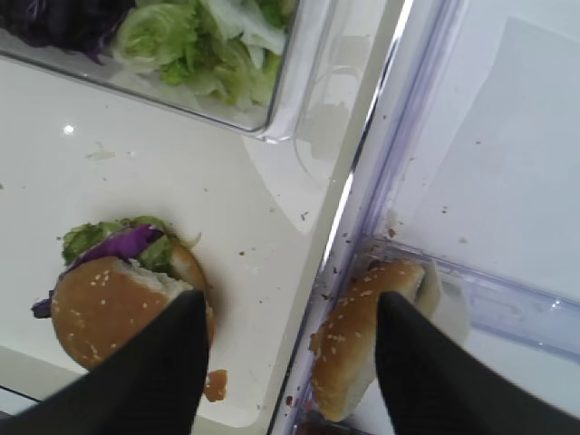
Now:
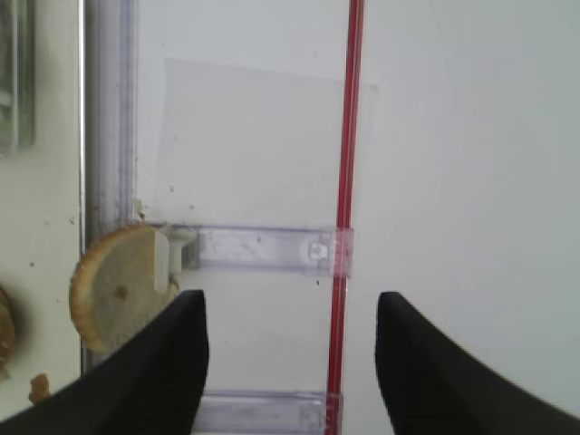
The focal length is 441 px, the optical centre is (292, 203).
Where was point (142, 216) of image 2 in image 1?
[392, 233]
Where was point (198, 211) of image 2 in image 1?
[469, 249]
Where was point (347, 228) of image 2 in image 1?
out of view
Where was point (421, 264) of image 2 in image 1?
out of view
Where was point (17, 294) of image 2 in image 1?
[213, 278]
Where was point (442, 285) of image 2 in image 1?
out of view
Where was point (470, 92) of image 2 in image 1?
out of view
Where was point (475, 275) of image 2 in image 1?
out of view
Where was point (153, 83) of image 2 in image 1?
[478, 59]
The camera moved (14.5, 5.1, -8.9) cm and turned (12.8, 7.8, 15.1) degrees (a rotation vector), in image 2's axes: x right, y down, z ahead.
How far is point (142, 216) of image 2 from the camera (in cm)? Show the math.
Same point in image 1: (392, 233)
Lens distortion: small
Corrected for the turn = (392, 233) rotated by (-12.8, -7.8, -15.1) degrees = (351, 312)
Parallax in x = 351 - 142 = 209 px
Pixels from centre = 351 - 292 = 59 px
Depth = (focal length · move right - pixels from centre · move ahead) / parallax = (441 · 14.5 - 59 · (-8.9)) / 209 = (6394.5 - (-525.1)) / 209 = 6919.6 / 209 = 33.1 cm
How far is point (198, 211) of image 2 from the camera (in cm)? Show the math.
Same point in image 1: (469, 249)
Lens distortion: small
Corrected for the turn = (469, 249) rotated by (-12.8, -7.8, -15.1) degrees = (427, 306)
Parallax in x = 427 - 198 = 229 px
Pixels from centre = 427 - 292 = 135 px
Depth = (focal length · move right - pixels from centre · move ahead) / parallax = (441 · 14.5 - 135 · (-8.9)) / 229 = (6394.5 - (-1201.5)) / 229 = 7596 / 229 = 33.2 cm
